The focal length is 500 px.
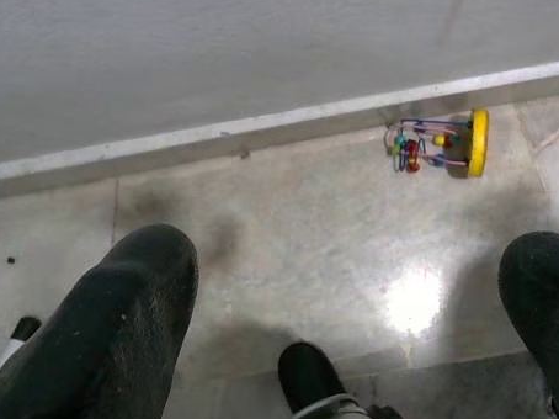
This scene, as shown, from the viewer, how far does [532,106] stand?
0.67 metres

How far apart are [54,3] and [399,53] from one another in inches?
11.97

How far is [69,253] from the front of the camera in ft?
2.28

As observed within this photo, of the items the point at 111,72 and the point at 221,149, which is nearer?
the point at 111,72

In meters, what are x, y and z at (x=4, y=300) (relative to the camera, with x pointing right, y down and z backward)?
(-0.369, 0.122, -0.700)

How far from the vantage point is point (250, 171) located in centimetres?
68.5

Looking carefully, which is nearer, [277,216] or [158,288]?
[158,288]

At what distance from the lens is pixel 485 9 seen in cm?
42.1

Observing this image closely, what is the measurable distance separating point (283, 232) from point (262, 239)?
30mm

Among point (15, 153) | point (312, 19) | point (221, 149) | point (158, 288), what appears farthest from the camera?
point (221, 149)

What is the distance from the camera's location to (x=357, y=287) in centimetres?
66.2

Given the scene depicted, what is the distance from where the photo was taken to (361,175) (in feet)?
2.21

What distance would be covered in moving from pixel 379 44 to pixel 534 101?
0.34 meters

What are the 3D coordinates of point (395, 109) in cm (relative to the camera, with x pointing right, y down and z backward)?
(14.6, -12.5, -61.6)

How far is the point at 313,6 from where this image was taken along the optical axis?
14.81 inches

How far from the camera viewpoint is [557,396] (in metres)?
0.08

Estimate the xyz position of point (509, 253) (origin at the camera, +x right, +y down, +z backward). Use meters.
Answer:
(0.046, 0.009, -0.098)

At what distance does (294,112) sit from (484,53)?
222 millimetres

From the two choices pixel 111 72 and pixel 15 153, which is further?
pixel 15 153

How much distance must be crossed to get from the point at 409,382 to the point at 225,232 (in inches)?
12.26

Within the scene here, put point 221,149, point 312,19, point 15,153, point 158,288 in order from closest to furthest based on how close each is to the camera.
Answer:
point 158,288 → point 312,19 → point 15,153 → point 221,149

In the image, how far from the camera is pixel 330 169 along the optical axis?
0.68 m
